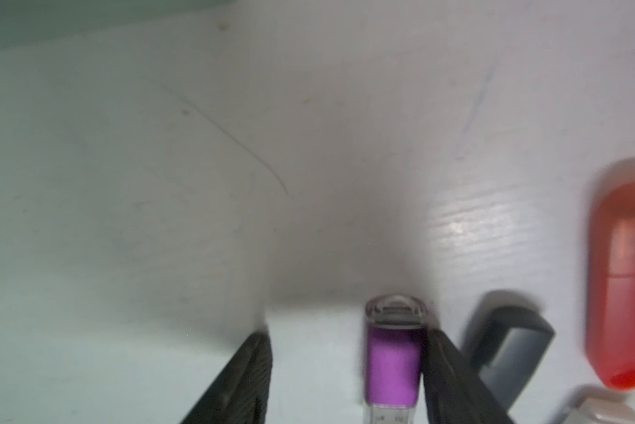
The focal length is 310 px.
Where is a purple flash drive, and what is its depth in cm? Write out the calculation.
Pixel: (394, 313)
Edge pixels: (366, 365), (421, 366)
Apparent span = √((421 - 366)² + (366 - 365)²) = 55 px
Actual span ≈ 1.6 cm
Distance = focal length · actual span / apparent span = 310 · 1.6 / 55 = 9.0 cm
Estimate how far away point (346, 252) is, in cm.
8.2
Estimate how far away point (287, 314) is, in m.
0.090
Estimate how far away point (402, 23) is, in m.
0.060
